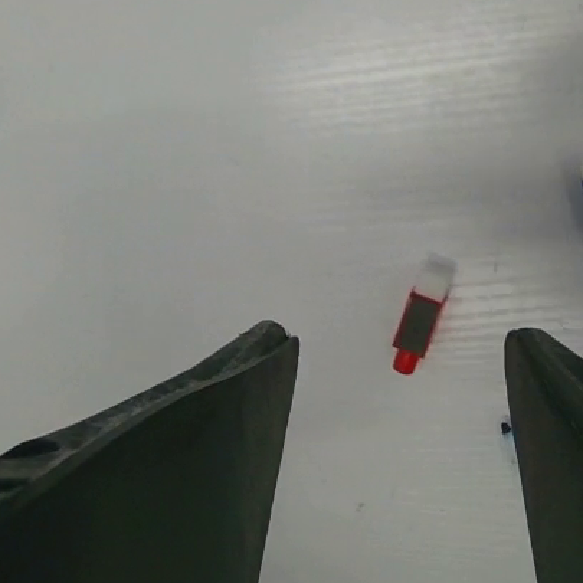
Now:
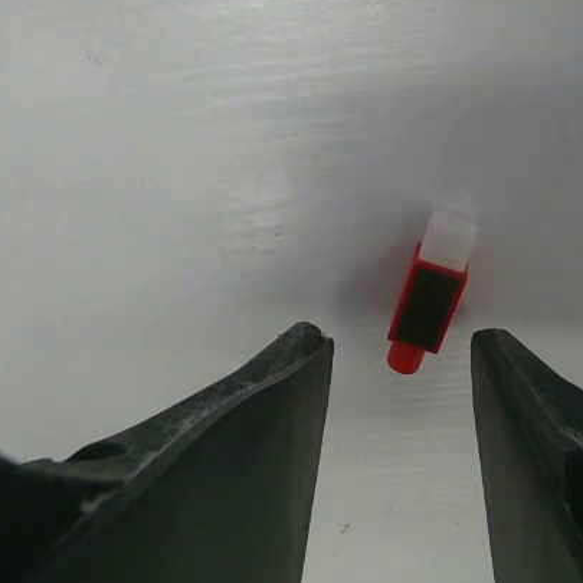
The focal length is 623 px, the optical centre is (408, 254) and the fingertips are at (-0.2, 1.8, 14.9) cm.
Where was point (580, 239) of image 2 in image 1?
[517, 286]
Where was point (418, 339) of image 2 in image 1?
[414, 347]
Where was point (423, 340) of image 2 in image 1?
[418, 349]
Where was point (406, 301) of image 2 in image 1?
[405, 318]
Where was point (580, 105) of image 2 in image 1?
[514, 199]
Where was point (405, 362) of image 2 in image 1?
[405, 364]
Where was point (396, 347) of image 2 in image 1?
[399, 353]
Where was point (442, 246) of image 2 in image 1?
[427, 281]
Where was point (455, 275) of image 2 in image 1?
[436, 304]
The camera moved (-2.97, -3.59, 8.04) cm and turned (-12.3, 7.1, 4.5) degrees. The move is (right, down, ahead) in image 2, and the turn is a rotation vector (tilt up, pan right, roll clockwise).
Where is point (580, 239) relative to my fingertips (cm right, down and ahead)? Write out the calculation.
Match in image 1: (517, 286)
Lens distortion: small
Without the rotation = (517, 286) rotated by (12.3, -7.1, -4.5) degrees = (436, 146)
Parallax in x = 436 − 580 = -144 px
Pixels from centre = 436 − 408 = 28 px
Depth = (focal length × move right − pixels from centre × move ahead) / parallax = (623 × (-2.97) − 28 × 8.04) / (-144) = (-1850.31 − 225.12) / (-144) = -2075.43 / (-144) = 14.4 cm
Right of the camera = (x − centre x) × depth / focal length = (580 − 408) × 14.4 / 623 = 4.0 cm
Down from the camera = (y − centre y) × depth / focal length = (239 − 254) × 14.4 / 623 = -0.3 cm
From the fingertips = (right, down, depth) − fingertips = (4.0, -0.3, 14.4) − (-0.2, 1.8, 14.9) = (4.2, -2.1, -0.5) cm
Between the fingers? no
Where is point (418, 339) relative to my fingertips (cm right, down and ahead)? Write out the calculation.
Match in image 1: (414, 347)
Lens distortion: small
Without the rotation = (414, 347) rotated by (12.3, -7.1, -4.5) degrees = (339, 215)
Parallax in y = 215 − 339 = -124 px
Pixels from centre = 215 − 254 = -39 px
Depth = (focal length × move down − pixels from centre × move ahead) / parallax = (623 × (-3.59) − (-39) × 8.04) / (-124) = (-2236.57 − (-313.56)) / (-124) = -1923.01 / (-124) = 15.5 cm
Right of the camera = (x − centre x) × depth / focal length = (418 − 408) × 15.5 / 623 = 0.2 cm
Down from the camera = (y − centre y) × depth / focal length = (339 − 254) × 15.5 / 623 = 2.1 cm
From the fingertips = (right, down, depth) − fingertips = (0.2, 2.1, 15.5) − (-0.2, 1.8, 14.9) = (0.4, 0.3, 0.6) cm
Between the fingers? yes
